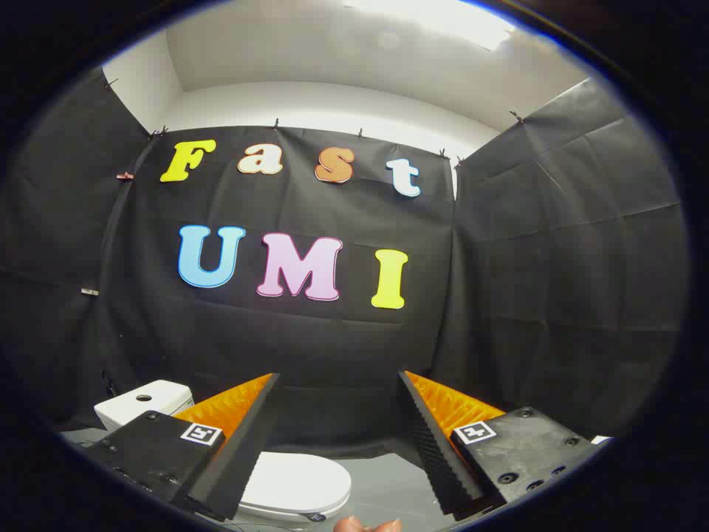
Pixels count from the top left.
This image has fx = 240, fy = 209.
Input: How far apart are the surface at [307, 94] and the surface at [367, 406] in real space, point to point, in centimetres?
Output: 263.3 cm.
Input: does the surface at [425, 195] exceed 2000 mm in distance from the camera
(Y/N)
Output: N.
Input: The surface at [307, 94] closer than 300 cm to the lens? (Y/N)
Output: Y.
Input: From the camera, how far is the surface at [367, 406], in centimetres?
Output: 106.3 cm.
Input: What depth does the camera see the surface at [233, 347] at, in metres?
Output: 0.933 m.
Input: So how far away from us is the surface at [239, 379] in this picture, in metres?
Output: 0.926 m.
